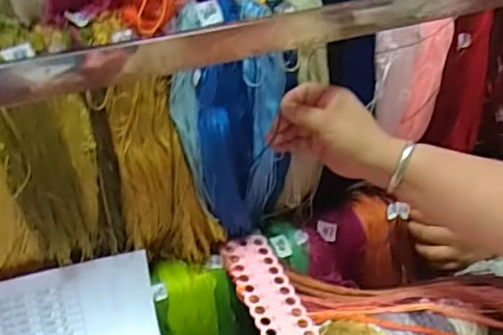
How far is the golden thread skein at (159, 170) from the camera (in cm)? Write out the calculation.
Edge pixels: (119, 85), (184, 260)
Actual span ≈ 20.2 cm
Apparent span = √((184 − 119)² + (260 − 85)²) = 187 px
Focal length ≈ 570 px
Distance from the camera = focal length × actual span / apparent span = 570 × 20.2 / 187 = 61.6 cm
